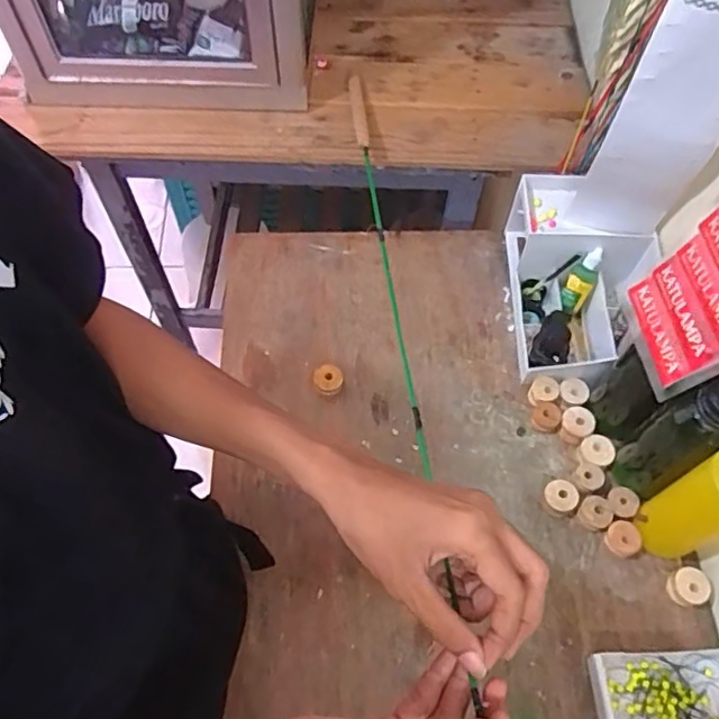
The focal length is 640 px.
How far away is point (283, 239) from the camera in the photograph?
83.2 centimetres

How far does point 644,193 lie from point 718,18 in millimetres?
192

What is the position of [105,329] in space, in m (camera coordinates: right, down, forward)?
(-0.173, -0.020, 0.434)

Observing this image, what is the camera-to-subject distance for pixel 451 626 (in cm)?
35.5

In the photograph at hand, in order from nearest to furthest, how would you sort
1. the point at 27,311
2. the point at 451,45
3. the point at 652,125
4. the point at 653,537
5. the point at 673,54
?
the point at 27,311 → the point at 673,54 → the point at 652,125 → the point at 653,537 → the point at 451,45

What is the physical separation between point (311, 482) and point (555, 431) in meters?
0.40

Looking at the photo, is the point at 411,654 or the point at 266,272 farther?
the point at 266,272

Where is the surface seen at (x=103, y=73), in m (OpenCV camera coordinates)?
(-0.314, -0.352, 0.787)

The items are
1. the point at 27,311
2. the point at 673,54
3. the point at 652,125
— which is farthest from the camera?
the point at 652,125

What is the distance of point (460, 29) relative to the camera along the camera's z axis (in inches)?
36.11

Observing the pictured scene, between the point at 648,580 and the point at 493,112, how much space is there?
0.58 m

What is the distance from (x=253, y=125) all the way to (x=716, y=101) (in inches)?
20.55

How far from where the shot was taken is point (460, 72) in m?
0.87

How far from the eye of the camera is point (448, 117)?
82.6 centimetres

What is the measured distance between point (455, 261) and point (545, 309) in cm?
13.0

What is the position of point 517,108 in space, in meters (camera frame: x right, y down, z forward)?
(0.203, -0.323, 0.836)

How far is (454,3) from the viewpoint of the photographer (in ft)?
3.06

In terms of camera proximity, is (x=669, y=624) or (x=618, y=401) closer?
(x=669, y=624)

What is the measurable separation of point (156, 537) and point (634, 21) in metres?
0.66

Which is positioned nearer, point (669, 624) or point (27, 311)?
point (27, 311)

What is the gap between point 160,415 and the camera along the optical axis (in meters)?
0.43

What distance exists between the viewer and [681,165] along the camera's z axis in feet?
1.98

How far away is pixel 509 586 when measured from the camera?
1.153 ft
